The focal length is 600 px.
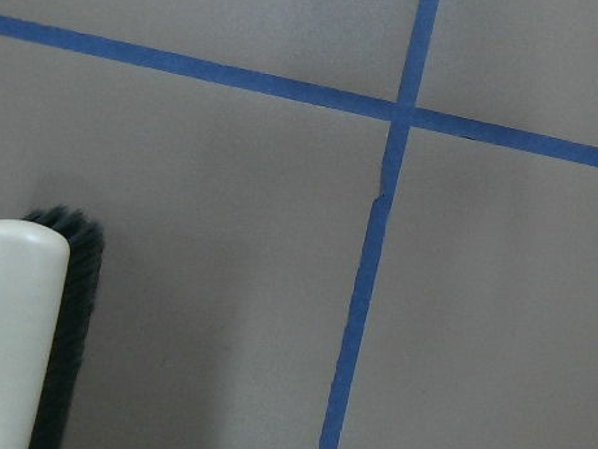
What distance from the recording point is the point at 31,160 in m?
0.311

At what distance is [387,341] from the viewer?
0.313m

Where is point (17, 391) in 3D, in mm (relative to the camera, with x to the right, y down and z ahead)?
(-124, 74, 264)

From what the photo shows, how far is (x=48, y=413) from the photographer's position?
31.3 centimetres

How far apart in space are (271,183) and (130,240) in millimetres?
79

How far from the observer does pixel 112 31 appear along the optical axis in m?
0.309

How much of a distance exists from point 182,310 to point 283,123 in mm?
110

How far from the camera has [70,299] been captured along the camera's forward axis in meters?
0.312

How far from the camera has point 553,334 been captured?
31.3cm

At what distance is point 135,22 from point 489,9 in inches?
7.15

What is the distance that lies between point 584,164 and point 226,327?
204 millimetres

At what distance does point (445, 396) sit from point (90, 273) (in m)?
0.196

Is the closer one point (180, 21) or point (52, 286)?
point (52, 286)

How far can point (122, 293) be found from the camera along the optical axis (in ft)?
1.025

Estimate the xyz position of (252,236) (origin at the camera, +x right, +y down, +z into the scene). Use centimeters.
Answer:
(-2.4, 0.6, 31.2)

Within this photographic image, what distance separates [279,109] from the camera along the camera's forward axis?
1.017 feet

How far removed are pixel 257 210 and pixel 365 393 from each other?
0.111 meters

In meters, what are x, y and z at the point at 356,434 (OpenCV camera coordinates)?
(0.030, 0.110, 0.313)

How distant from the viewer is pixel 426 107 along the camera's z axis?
0.310m

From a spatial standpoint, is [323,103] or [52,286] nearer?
[52,286]

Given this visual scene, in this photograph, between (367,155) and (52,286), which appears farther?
(367,155)
